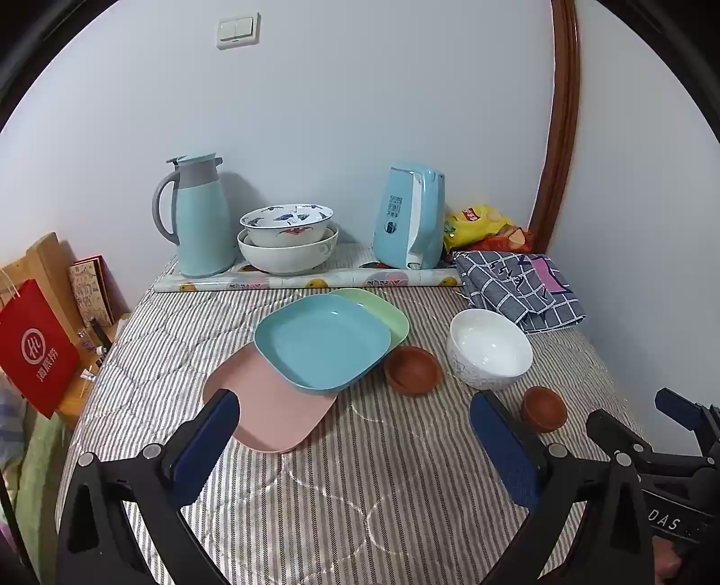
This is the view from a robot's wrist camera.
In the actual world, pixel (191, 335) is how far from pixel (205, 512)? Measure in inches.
Approx. 10.6 inches.

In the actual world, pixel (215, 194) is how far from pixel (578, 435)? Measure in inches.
Approx. 28.2 inches.

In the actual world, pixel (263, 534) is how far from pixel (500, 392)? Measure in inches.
Approx. 13.0 inches.

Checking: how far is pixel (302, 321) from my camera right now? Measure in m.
Approx. 0.359 metres.

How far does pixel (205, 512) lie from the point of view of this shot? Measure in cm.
Approx. 18.8 centimetres.

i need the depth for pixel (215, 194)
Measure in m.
Approx. 0.437 metres.

